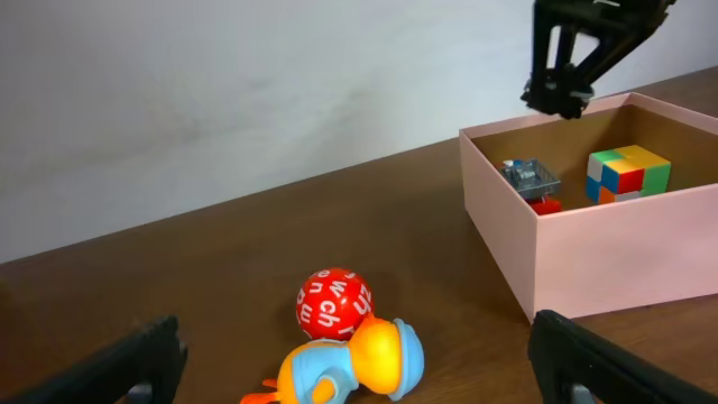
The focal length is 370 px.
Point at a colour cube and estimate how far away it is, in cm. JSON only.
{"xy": [629, 172], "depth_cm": 33.6}
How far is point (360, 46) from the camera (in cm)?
56.2
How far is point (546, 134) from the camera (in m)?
0.376
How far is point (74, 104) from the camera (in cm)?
52.5
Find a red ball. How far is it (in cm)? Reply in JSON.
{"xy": [334, 303], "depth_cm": 27.4}
